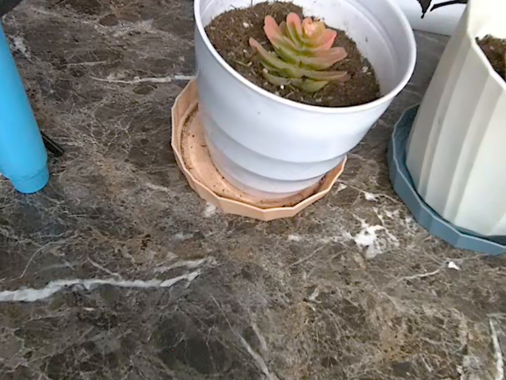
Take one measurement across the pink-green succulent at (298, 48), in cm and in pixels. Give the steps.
True size: about 4.9 cm
Endpoints: (286, 17), (315, 92)
Apparent size = sqrt((315 - 286)^2 + (92 - 17)^2) = 80 px
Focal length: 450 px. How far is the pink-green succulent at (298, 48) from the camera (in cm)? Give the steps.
Distance = focal length * true size / apparent size = 450 * 4.9 / 80 = 27.6 cm
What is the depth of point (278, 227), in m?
0.32
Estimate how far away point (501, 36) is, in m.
0.31
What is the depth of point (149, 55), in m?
0.39
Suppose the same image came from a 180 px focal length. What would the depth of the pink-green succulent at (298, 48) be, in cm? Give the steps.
Distance = focal length * true size / apparent size = 180 * 4.9 / 80 = 11.0 cm
